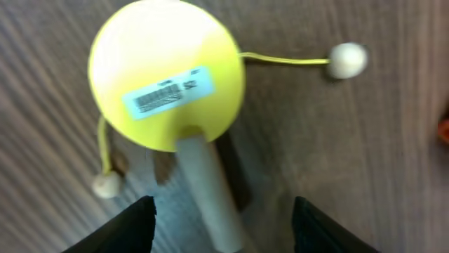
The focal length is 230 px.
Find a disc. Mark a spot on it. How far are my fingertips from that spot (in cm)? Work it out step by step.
Where the fingertips would meet: at (222, 207), depth ~ 9.5 cm
Disc: at (167, 76), depth ~ 7.6 cm
Ahead = object depth - fingertip depth = 7.6 - 9.5 = -1.9 cm
Right of the fingertips ~ -1.8 cm
Down from the fingertips ~ -5.1 cm
Straight-line distance = sqrt(ahead**2 + right**2 + down**2) = sqrt((-1.9)**2 + (-1.8)**2 + (-5.1)**2) = 5.7 cm
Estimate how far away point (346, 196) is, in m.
0.11
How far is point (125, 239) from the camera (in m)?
0.07
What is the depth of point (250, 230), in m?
0.12
